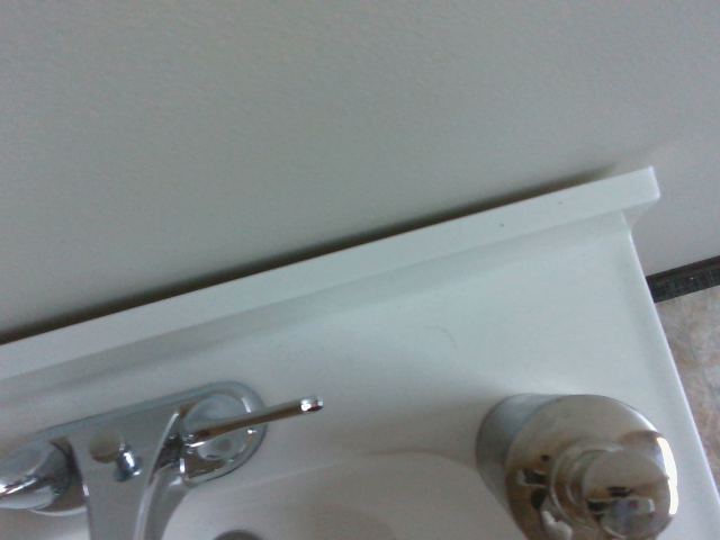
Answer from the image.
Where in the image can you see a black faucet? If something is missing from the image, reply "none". none
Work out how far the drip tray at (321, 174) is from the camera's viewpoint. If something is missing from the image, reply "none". none
